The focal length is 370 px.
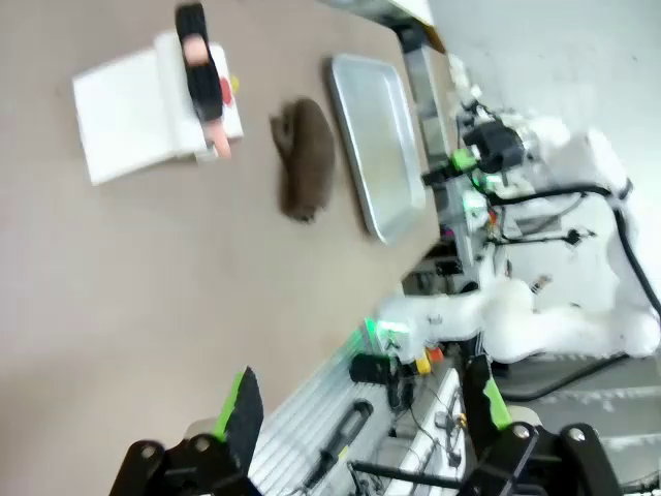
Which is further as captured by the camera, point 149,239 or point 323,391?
point 323,391

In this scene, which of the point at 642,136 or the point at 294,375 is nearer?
the point at 294,375

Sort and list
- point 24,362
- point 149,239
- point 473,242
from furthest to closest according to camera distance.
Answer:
point 473,242
point 149,239
point 24,362

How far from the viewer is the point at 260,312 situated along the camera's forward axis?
45.7 centimetres

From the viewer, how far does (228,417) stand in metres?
0.101

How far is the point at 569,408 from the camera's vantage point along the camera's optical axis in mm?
3077

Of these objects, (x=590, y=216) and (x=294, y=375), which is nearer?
(x=294, y=375)

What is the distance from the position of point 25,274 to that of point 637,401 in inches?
175.11

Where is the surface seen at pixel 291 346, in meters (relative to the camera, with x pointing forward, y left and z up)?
(0.502, 0.053, -0.126)

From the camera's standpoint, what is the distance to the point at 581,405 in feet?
9.925

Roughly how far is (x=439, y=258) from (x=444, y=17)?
2910 millimetres

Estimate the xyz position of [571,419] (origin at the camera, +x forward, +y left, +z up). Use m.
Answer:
(2.962, -2.413, -1.648)

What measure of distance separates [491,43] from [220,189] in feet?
12.936

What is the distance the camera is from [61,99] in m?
0.253

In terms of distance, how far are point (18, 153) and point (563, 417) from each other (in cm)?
418.0

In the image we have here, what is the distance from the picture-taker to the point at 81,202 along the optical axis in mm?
276

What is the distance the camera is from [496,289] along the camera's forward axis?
0.934 meters

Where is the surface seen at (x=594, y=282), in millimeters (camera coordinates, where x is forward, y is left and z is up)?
(3291, -2792, -301)

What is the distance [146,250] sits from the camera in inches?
13.07

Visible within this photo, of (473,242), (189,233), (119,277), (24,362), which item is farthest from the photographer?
(473,242)

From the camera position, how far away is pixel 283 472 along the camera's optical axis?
25.52 inches

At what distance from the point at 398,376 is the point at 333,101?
67.8 cm

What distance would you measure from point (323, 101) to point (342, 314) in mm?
356
